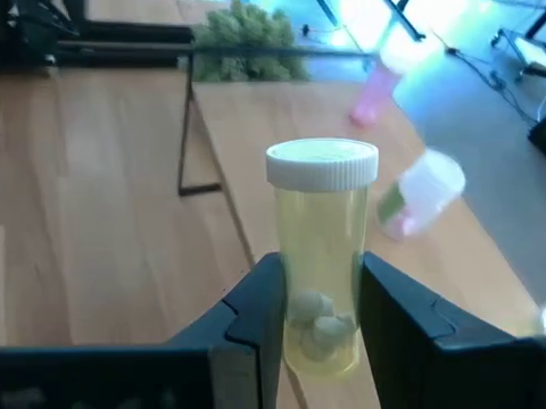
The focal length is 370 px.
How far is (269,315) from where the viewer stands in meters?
0.07

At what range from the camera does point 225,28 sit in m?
0.38

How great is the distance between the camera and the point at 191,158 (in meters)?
0.44

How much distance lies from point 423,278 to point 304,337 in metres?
0.17

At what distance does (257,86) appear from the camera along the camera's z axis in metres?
0.31

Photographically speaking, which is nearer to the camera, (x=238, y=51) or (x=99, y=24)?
(x=238, y=51)

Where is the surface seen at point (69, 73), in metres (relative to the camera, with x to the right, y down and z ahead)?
(-0.249, -0.161, 0.459)

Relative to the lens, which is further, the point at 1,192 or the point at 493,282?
the point at 1,192

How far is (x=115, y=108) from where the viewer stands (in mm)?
448

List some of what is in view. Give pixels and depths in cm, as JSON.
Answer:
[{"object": "yellow bottle", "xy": [320, 256], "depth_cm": 9.0}]

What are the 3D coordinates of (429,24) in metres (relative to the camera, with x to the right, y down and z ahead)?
(1.218, -1.403, 2.803)

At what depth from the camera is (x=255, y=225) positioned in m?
0.23

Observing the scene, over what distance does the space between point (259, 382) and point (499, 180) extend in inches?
90.68

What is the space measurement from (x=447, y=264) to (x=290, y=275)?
20.4cm

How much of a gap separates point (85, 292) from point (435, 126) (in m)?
2.15

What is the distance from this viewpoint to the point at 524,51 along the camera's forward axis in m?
2.67

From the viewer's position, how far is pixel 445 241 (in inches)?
10.60

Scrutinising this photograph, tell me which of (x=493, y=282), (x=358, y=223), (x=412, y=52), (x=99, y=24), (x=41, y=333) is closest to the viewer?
(x=358, y=223)
